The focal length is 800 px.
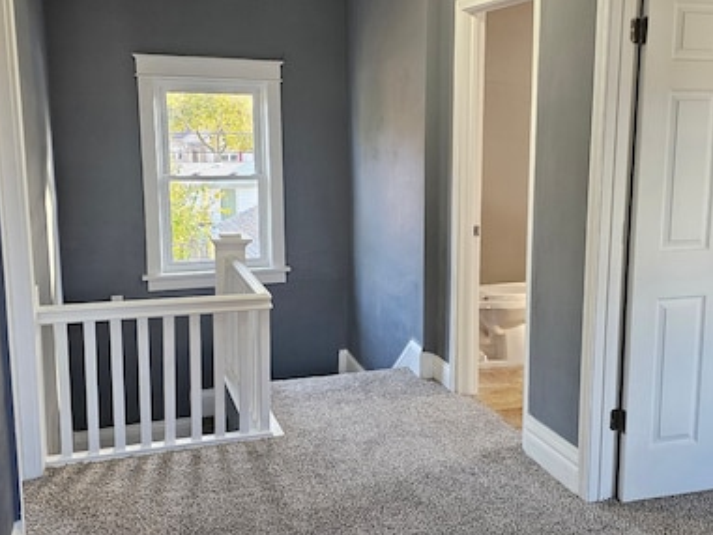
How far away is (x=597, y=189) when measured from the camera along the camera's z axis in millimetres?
2779

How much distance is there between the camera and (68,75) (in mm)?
5159

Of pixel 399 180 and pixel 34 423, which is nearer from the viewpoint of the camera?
pixel 34 423

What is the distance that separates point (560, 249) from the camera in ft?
10.2

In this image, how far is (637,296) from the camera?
280 centimetres

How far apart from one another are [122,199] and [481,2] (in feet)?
9.31

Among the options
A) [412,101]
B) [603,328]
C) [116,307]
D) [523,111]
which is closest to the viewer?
[603,328]

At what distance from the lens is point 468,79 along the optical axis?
389 centimetres

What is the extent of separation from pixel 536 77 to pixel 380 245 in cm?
204

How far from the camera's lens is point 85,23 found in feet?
16.8

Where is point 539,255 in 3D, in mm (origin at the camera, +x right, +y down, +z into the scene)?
(767, -51, 3279)

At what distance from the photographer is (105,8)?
514 cm

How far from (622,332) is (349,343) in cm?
320

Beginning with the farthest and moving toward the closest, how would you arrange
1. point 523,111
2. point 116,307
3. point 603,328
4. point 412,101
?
point 523,111 → point 412,101 → point 116,307 → point 603,328

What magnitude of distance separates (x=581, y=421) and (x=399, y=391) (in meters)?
1.40

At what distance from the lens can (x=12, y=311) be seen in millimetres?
3185

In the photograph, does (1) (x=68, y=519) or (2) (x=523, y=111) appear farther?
(2) (x=523, y=111)

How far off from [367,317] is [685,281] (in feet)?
9.22

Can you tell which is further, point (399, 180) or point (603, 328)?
point (399, 180)

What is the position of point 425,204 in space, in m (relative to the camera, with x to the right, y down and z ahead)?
(0.37, -0.33, 4.24)

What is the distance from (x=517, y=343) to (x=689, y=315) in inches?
94.8

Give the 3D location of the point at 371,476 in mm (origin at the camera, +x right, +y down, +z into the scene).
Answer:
(65, 846, 3253)

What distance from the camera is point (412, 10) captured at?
428 cm
